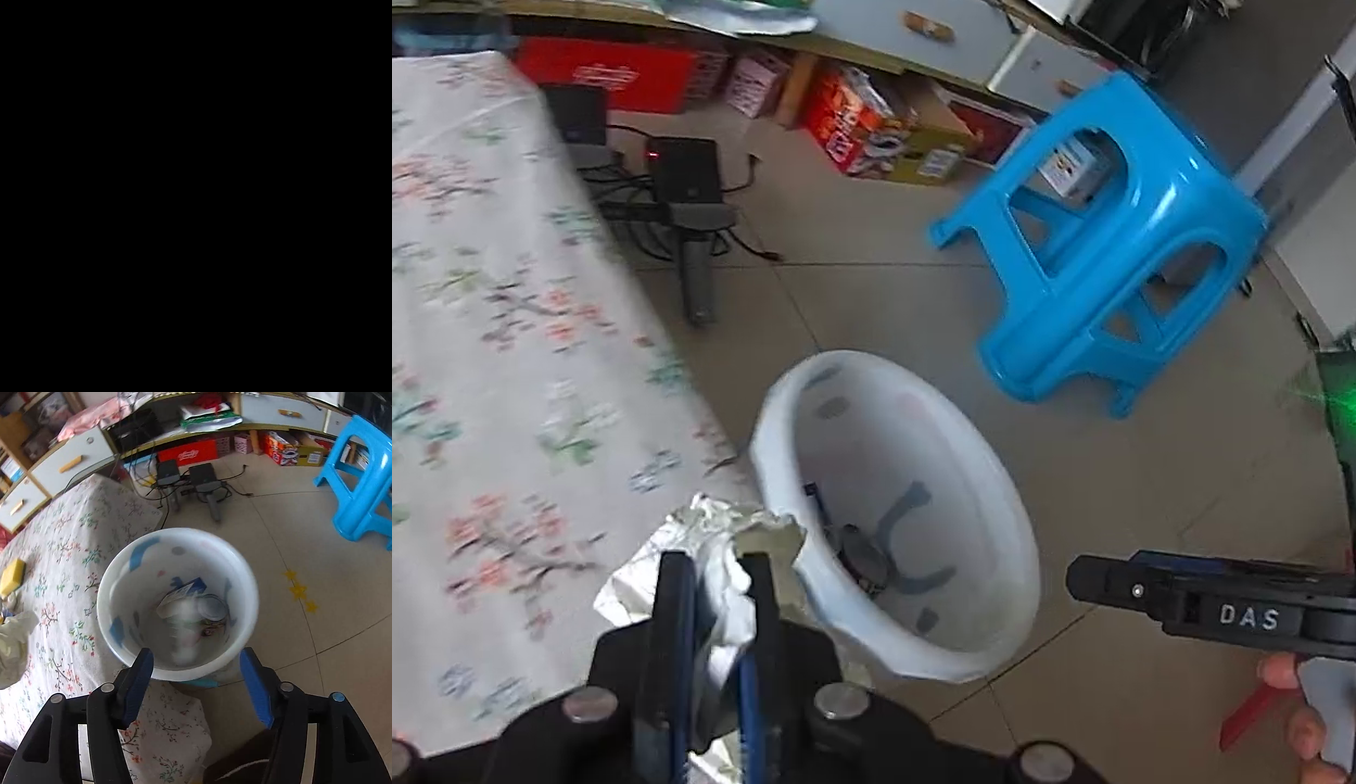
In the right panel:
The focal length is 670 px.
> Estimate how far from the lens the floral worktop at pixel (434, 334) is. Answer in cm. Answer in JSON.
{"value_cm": 22.9}
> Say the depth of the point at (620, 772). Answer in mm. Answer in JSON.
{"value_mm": 62}
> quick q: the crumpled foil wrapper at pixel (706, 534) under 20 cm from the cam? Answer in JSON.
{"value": true}
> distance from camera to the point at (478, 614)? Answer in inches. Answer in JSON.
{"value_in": 7.2}
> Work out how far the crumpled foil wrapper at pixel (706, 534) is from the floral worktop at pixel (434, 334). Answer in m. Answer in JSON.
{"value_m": 0.187}
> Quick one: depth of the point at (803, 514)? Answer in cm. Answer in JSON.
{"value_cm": 27.3}
